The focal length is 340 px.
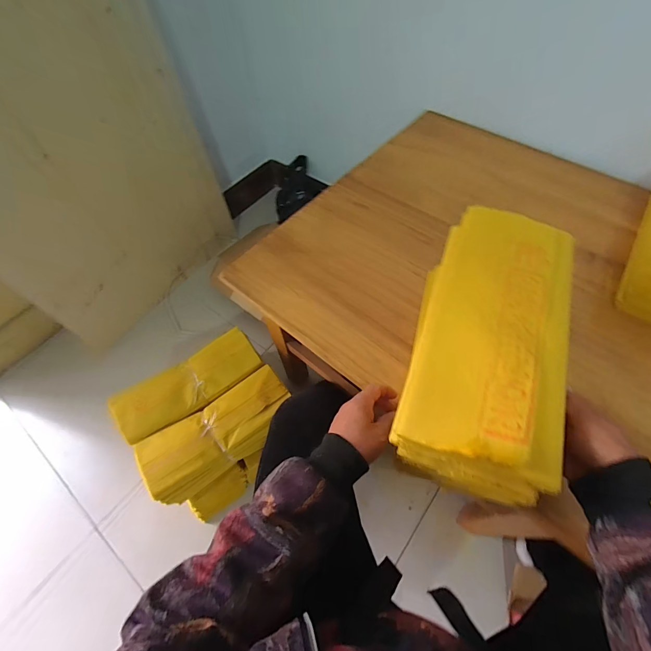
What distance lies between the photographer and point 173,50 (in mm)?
896

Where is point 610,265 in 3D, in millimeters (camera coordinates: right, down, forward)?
(456, -95, 538)

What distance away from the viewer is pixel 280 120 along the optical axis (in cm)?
114.3

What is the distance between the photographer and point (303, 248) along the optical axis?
608 millimetres

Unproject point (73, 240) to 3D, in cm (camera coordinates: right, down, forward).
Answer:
(-64.7, -21.7, 86.2)

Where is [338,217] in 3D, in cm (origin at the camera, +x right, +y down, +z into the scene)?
(2.4, -20.5, 64.1)

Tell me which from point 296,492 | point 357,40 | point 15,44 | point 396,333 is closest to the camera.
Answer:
point 296,492

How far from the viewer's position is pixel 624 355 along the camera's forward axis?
1.550 feet

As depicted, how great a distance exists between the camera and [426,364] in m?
0.35

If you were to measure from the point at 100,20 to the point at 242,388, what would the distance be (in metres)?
0.84

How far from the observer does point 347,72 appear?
1063 millimetres

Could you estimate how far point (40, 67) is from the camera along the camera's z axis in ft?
2.31

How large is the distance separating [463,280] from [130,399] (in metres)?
0.68

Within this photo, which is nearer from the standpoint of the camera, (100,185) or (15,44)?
(15,44)

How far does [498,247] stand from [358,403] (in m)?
0.25

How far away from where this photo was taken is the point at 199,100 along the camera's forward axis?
1015mm

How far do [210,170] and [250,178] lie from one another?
207 millimetres

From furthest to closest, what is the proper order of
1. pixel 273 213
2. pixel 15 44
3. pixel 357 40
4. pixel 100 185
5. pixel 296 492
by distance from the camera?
pixel 273 213 > pixel 357 40 > pixel 100 185 > pixel 15 44 > pixel 296 492

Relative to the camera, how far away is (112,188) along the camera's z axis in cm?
90.6

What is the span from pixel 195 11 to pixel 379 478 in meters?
1.26

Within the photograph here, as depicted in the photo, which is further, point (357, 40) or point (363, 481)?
point (357, 40)

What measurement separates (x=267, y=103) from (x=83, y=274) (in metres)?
0.77
